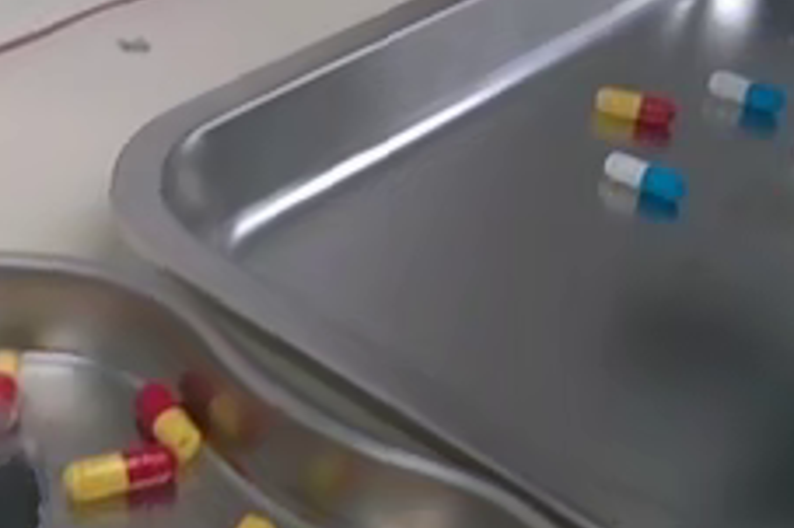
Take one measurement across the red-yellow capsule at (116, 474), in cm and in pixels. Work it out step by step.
Actual size ≈ 2.1 cm
Edge pixels: (68, 486), (177, 461)
Apparent size = √((177 − 68)² + (486 − 461)²) = 112 px
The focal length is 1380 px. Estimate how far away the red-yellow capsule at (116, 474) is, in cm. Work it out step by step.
Depth = focal length × actual size ÷ apparent size = 1380 × 2.1 ÷ 112 = 25.9 cm
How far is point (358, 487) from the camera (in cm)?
25.1
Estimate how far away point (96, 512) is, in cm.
25.5
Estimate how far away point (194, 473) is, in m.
0.264
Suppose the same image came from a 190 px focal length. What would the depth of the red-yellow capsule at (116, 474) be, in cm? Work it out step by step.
Depth = focal length × actual size ÷ apparent size = 190 × 2.1 ÷ 112 = 3.6 cm
